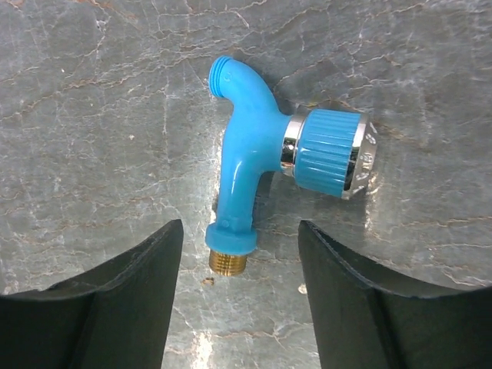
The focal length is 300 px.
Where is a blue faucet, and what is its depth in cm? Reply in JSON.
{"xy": [324, 147], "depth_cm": 12.1}
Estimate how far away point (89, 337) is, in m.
0.060
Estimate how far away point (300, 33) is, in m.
0.150
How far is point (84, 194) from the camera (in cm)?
19.7
